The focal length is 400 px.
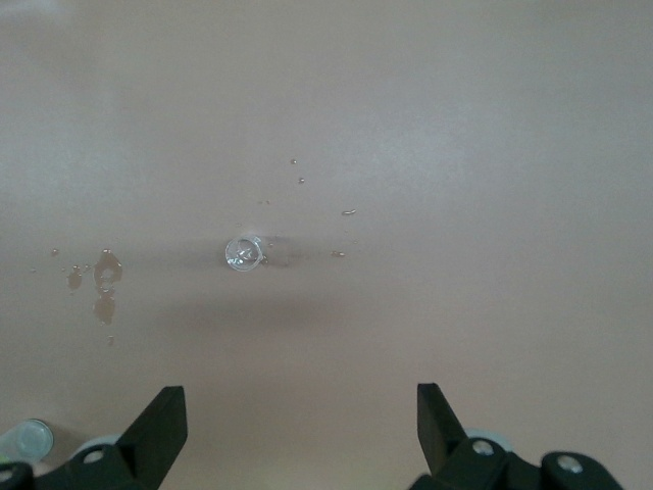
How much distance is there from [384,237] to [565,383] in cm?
38.6

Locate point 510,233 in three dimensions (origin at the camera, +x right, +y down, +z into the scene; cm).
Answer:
(28.4, -2.1, 61.4)

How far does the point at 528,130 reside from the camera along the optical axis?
593 mm

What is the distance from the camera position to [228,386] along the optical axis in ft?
2.17

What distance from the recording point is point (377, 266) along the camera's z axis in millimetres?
627

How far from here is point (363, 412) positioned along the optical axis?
0.66 metres

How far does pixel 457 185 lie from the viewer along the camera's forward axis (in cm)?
60.7

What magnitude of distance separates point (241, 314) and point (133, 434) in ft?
1.77

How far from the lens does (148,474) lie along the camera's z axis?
12.5 cm

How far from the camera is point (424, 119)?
0.59 meters

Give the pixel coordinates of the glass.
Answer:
(242,255)

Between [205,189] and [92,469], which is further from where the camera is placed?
[205,189]

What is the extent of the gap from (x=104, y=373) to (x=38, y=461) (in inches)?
7.77

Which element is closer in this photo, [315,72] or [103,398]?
[315,72]

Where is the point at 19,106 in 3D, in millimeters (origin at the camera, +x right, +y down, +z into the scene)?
(-481, -218, 610)

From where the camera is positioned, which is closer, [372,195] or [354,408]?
[372,195]

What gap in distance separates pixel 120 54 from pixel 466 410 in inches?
31.05

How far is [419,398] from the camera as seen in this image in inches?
6.38
